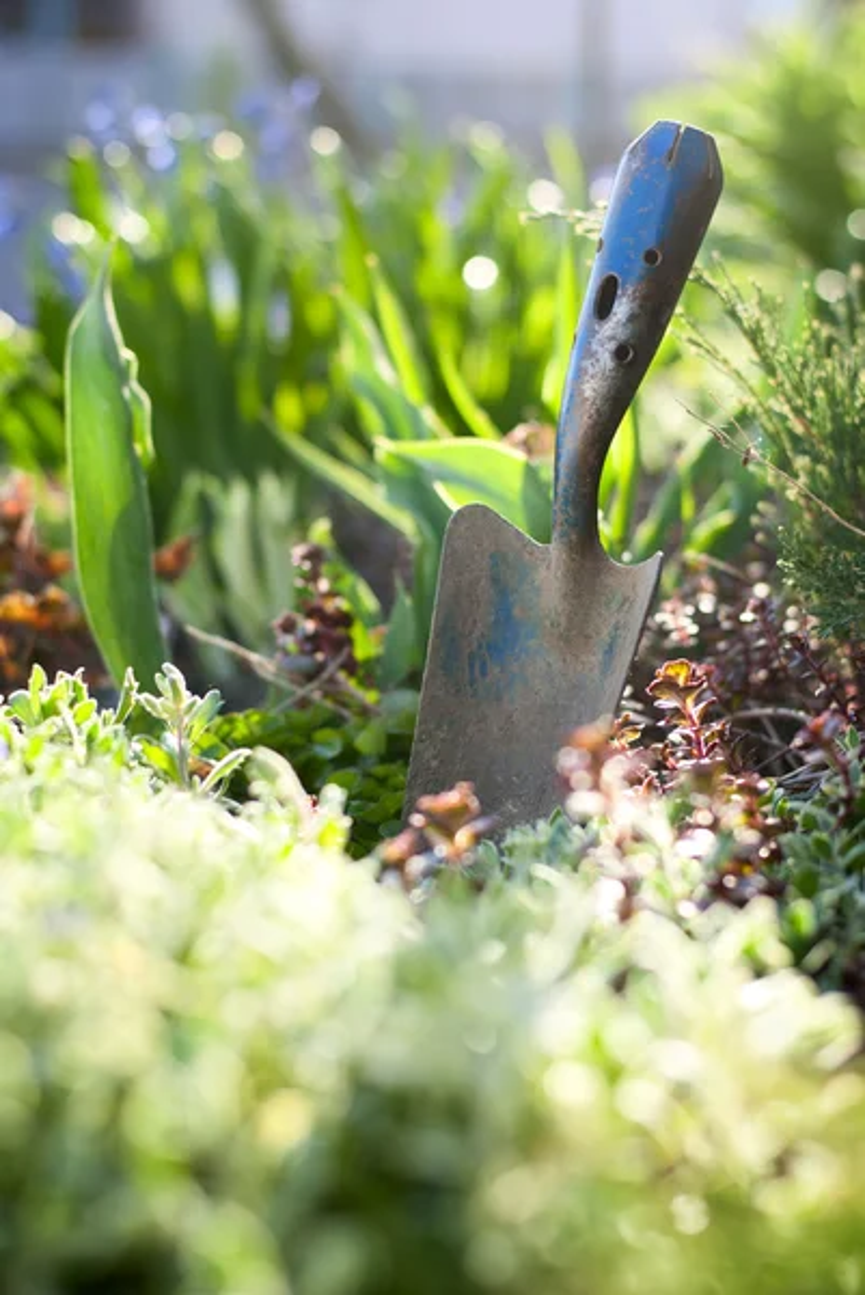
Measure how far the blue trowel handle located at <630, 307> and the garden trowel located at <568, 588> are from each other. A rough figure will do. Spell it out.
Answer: ten centimetres
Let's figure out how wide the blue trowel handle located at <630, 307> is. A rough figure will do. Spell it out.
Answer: three centimetres
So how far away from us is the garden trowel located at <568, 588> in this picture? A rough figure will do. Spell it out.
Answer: eighty-four centimetres
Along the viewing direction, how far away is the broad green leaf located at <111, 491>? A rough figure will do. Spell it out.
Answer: ninety-two centimetres
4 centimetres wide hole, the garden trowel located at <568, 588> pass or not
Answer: no
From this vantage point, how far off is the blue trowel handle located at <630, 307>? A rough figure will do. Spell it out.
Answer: seventy-nine centimetres
